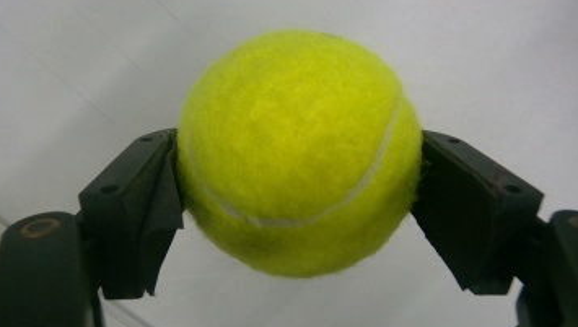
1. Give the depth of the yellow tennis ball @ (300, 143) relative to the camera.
6.6cm
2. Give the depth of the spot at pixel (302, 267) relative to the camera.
7.3cm
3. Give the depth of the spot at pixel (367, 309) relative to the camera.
21.7cm
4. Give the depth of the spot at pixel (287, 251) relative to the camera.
7.1cm
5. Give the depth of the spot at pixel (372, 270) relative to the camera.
21.4cm
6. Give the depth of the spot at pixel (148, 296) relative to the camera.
19.1cm
